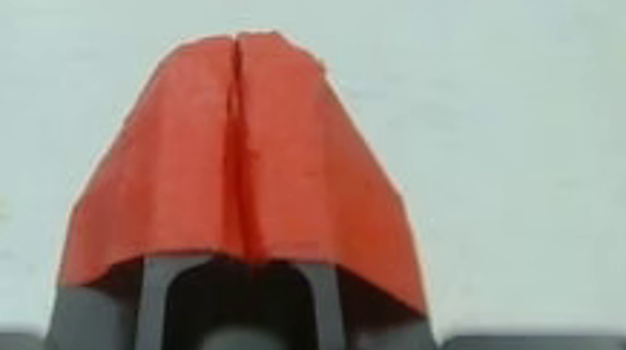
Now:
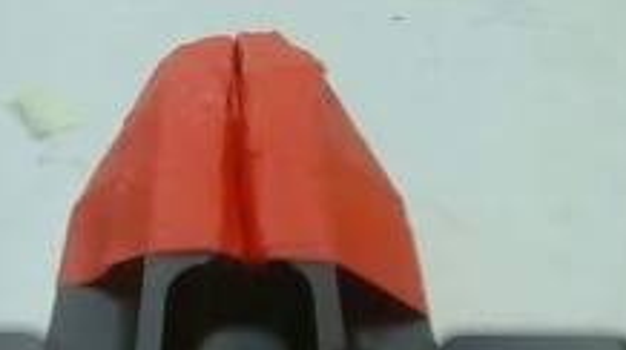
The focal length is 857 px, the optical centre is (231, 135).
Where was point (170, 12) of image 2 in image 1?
[105, 103]
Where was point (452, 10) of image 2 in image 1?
[374, 109]
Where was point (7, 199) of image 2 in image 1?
out of view
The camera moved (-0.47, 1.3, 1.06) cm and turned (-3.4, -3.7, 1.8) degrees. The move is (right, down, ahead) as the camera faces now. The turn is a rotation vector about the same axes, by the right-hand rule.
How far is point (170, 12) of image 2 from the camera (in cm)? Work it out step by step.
In image 1: (105, 103)
Lens distortion: small
With the camera's turn undone = (105, 103) rotated by (3.4, 3.7, -1.8) degrees = (159, 55)
Parallax in y = 55 - 12 = 43 px
Pixels from centre = 55 - 135 = -80 px
Depth = (focal length · move down - pixels from centre · move ahead) / parallax = (857 · 1.3 - (-80) · 1.06) / 43 = (1114.1 - (-84.8)) / 43 = 1198.9 / 43 = 27.9 cm
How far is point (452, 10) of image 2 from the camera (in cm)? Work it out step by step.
In image 1: (374, 109)
Lens distortion: small
With the camera's turn undone = (374, 109) rotated by (3.4, 3.7, -1.8) degrees = (431, 52)
Parallax in y = 52 - 10 = 42 px
Pixels from centre = 52 - 135 = -83 px
Depth = (focal length · move down - pixels from centre · move ahead) / parallax = (857 · 1.3 - (-83) · 1.06) / 42 = (1114.1 - (-87.98)) / 42 = 1202.08 / 42 = 28.6 cm
